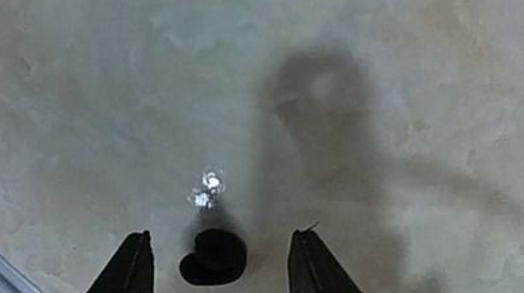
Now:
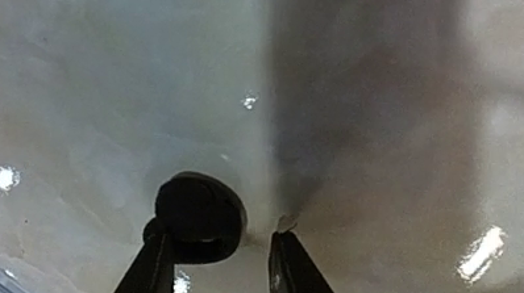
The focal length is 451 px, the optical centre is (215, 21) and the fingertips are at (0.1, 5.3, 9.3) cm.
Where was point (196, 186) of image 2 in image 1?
[221, 234]
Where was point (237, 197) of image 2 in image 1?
[245, 245]
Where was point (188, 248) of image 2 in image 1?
[208, 273]
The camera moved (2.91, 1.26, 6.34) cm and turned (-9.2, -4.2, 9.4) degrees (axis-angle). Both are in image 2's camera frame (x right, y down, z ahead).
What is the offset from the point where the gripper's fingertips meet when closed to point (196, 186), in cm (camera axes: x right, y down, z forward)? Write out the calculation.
In image 1: (221, 234)
Lens distortion: large, but it has little effect on this depth
Corrected for the turn = (221, 234) rotated by (9.2, 4.2, -9.4) degrees = (280, 146)
Shift in x = 280 - 196 = 84 px
Pixels from centre = 280 - 215 = 65 px
Depth = (focal length * move right - pixels from centre * move ahead) / shift = (451 * 2.91 - 65 * 6.34) / 84 = (1312.41 - 412.1) / 84 = 900.31 / 84 = 10.7 cm
Right of the camera: about -0.5 cm
Down from the camera: about 4.1 cm
From the fingertips = (right, down, depth) - fingertips = (-0.5, 4.1, 10.7) - (0.1, 5.3, 9.3) = (-0.6, -1.2, 1.4) cm
Between the fingers? no
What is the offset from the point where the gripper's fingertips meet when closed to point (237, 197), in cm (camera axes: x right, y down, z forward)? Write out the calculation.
In image 1: (245, 245)
Lens distortion: too large to triangulate
Depth: about 10.1 cm
Right of the camera: about 0.5 cm
Down from the camera: about 4.2 cm
From the fingertips = (right, down, depth) - fingertips = (0.5, 4.2, 10.1) - (0.1, 5.3, 9.3) = (0.4, -1.1, 0.8) cm
Between the fingers? maybe
